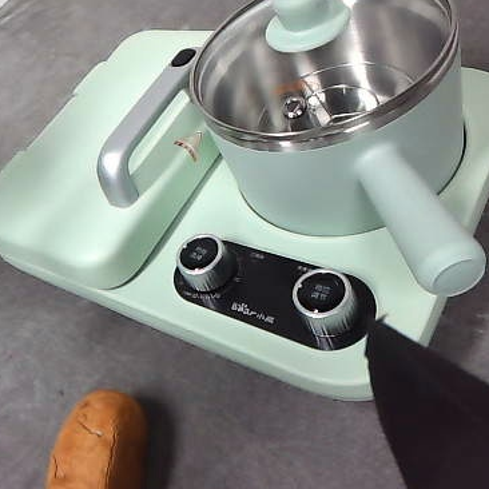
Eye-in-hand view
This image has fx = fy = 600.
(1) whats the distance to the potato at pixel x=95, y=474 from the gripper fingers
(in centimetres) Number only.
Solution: 26.1
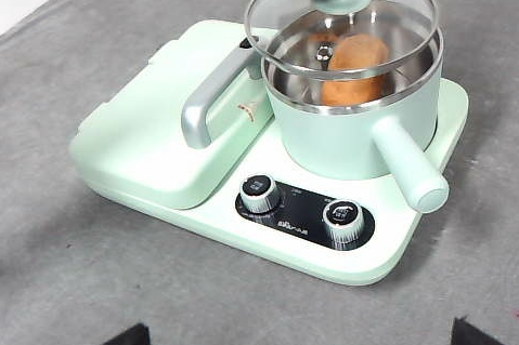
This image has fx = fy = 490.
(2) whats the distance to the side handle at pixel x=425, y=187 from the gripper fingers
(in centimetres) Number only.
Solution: 24.4
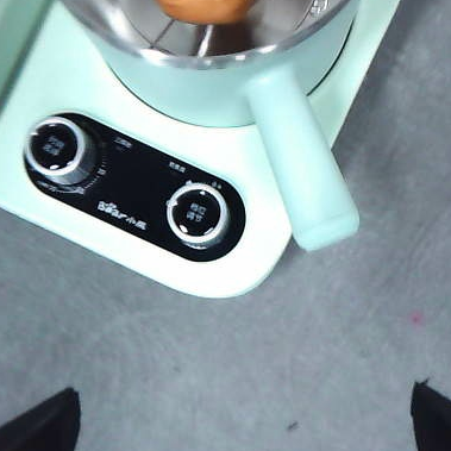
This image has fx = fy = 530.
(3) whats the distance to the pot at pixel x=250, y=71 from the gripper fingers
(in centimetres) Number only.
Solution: 16.3
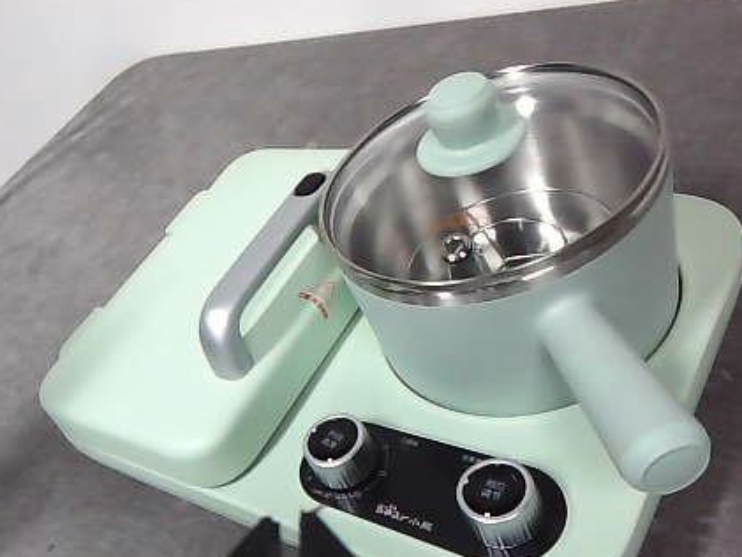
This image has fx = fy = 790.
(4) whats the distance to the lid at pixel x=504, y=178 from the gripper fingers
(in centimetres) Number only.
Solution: 27.3
